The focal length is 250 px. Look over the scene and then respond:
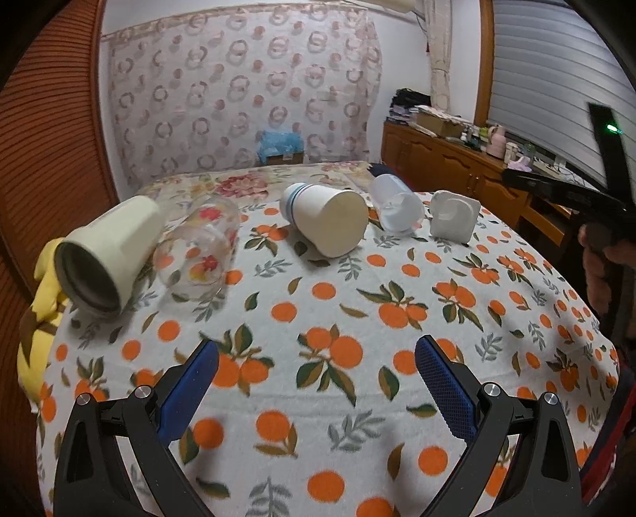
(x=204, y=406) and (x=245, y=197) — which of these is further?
(x=245, y=197)

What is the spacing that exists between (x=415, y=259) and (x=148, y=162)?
2213mm

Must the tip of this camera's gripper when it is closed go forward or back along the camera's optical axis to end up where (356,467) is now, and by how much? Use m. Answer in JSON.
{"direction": "back", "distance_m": 0.023}

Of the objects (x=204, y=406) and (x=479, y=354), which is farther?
(x=479, y=354)

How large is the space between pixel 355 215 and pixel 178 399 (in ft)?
0.720

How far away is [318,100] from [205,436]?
2204 mm

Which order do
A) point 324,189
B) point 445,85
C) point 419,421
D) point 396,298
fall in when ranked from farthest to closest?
1. point 445,85
2. point 324,189
3. point 396,298
4. point 419,421

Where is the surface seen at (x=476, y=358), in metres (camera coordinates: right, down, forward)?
(0.131, 0.073, 0.161)

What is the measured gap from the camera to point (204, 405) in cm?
13.2

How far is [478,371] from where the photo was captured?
0.500 feet

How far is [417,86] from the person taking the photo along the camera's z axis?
5.714 feet

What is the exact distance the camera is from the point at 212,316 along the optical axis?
18.9 cm

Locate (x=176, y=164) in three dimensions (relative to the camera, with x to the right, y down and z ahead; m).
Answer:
(-1.199, -0.892, 1.678)

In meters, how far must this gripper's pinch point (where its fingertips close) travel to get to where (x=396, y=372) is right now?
0.073

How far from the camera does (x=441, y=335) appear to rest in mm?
181

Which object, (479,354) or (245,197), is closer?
(479,354)

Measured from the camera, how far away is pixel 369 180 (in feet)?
4.021

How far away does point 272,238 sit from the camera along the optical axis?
27.9 cm

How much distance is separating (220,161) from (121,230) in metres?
1.968

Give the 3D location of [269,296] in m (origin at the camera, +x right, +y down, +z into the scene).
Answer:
(-0.042, 0.023, 0.210)

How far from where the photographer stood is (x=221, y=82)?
4.538 ft

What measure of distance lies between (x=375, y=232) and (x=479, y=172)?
1379 mm

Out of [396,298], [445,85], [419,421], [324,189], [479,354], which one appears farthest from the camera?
[445,85]

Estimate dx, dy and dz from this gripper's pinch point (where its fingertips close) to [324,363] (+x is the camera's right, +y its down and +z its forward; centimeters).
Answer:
(0.5, 3.1, 3.3)

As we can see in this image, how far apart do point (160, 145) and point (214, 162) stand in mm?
525

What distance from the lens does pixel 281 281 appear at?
8.88 inches

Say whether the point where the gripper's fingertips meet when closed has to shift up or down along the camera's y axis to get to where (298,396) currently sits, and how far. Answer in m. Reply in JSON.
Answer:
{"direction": "down", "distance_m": 0.047}
